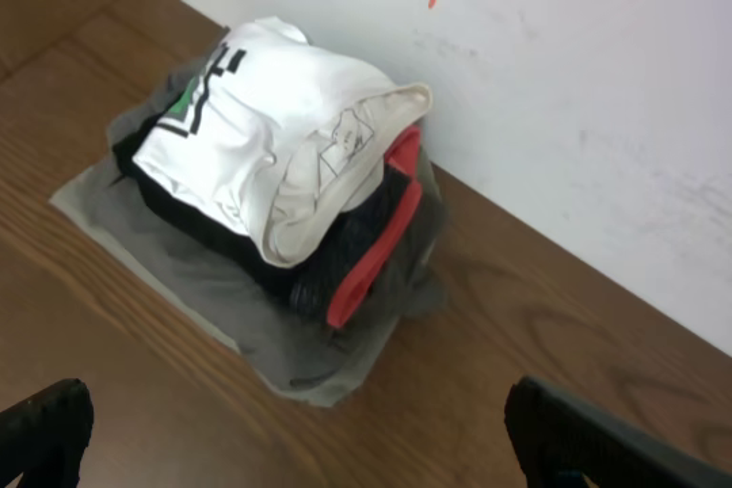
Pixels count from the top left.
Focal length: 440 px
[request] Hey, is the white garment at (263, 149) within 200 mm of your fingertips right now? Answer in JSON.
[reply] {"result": false}
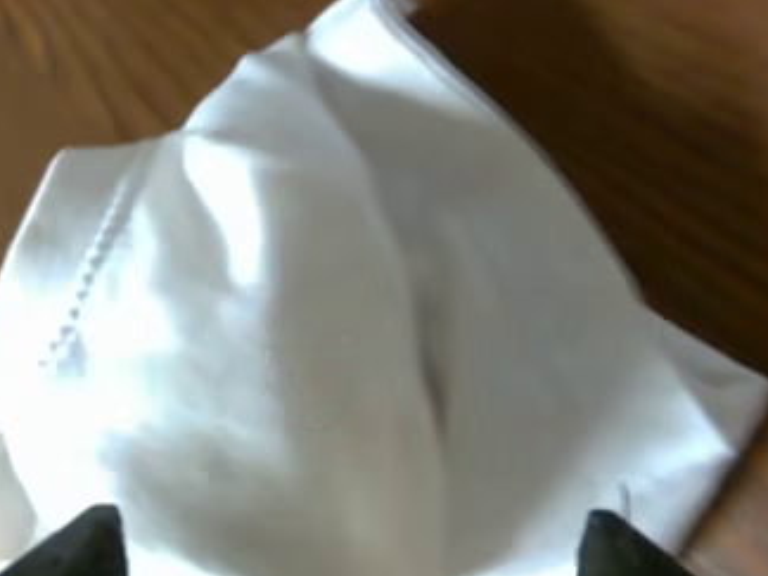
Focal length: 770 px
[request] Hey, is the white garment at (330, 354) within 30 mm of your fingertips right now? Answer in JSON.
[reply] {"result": false}
